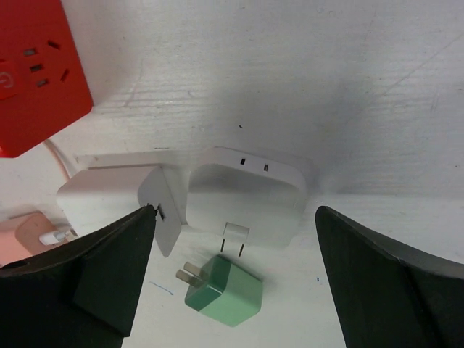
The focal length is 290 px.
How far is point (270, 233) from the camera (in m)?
0.17
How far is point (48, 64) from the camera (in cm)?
12.5
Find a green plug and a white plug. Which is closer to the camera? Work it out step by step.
Green plug: at (224, 289), depth ≈ 19.1 cm
White plug: at (243, 202), depth ≈ 15.6 cm
Compare the depths: 15.6 < 19.1
Closer: white plug
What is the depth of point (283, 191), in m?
0.15
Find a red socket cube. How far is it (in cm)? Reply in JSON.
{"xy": [40, 72], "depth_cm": 12.1}
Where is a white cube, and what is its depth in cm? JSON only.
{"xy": [109, 199], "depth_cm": 15.4}
